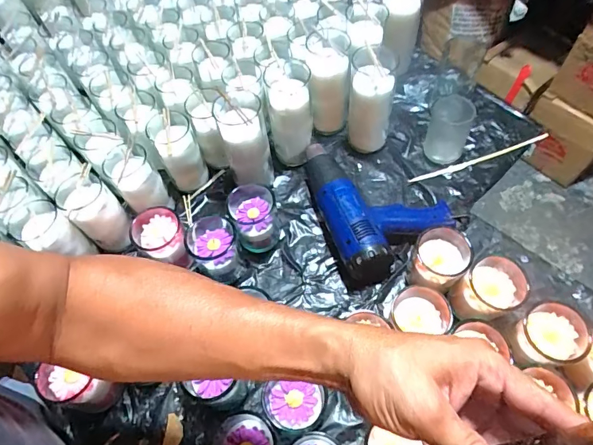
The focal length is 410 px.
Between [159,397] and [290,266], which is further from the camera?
[290,266]

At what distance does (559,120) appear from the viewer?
138.9 centimetres

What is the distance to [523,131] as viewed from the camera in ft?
2.437

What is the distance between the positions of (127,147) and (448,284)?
497 millimetres

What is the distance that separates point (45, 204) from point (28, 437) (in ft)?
1.200

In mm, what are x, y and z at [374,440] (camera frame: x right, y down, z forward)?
(85, 238, 447)

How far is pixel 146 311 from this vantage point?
0.981 feet

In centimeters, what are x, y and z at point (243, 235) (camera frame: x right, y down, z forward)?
(-8.0, 1.9, 61.3)

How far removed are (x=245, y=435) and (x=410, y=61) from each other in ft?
2.521

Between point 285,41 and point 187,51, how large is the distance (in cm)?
17.6

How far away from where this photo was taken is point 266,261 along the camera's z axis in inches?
25.10

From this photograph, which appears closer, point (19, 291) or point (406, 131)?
point (19, 291)

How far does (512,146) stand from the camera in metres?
0.721

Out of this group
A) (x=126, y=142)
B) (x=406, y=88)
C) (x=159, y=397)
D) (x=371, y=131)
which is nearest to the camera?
(x=159, y=397)

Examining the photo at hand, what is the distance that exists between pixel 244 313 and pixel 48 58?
2.305 ft

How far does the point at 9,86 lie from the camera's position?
2.316ft

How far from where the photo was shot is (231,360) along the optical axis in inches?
11.55

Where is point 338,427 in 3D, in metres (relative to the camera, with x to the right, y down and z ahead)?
(0.053, 0.256, 0.513)

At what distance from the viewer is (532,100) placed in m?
1.437

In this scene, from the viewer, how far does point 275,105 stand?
0.625 m

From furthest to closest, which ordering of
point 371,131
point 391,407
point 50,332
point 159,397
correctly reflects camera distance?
point 371,131 → point 159,397 → point 50,332 → point 391,407

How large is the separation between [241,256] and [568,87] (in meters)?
1.288

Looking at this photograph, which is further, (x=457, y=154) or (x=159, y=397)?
(x=457, y=154)
